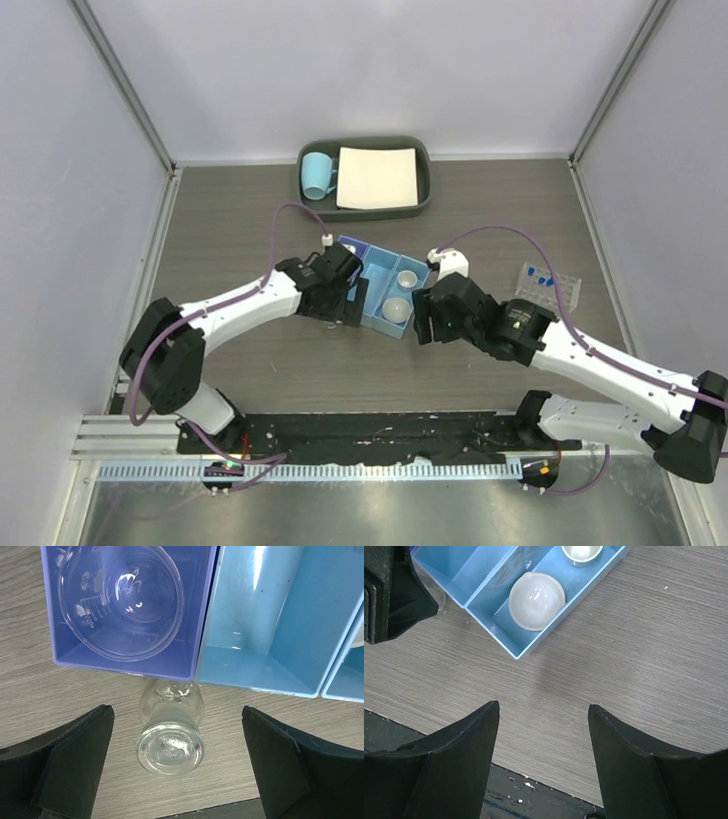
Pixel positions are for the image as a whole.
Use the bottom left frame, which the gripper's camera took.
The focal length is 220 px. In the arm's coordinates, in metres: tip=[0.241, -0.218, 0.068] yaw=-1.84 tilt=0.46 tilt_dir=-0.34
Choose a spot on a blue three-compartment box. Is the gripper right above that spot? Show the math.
Blue three-compartment box: pixel (259, 614)
Going straight down, the gripper lands at: (177, 710)
Offset right in the picture ≈ 0.066 m
Offset up in the picture ≈ 0.057 m
Picture right, in the arm's axes = (cos(yaw), sin(yaw)) = (cos(-1.84), sin(-1.84)) = (-0.266, -0.964)
Picture up, in the arm's axes = (-sin(yaw), cos(yaw)) = (0.964, -0.266)
Move = offset right · picture right + offset up · picture up = 0.066 · (-0.266, -0.964) + 0.057 · (0.964, -0.266) = (0.037, -0.079) m
New position = tip + move = (0.241, -0.218) + (0.037, -0.079) = (0.278, -0.297) m
Length of the move = √(0.037² + (-0.079)²) = 0.087 m
Lined up (within 0.02 m)? 0.087 ≥ 0.02, so no
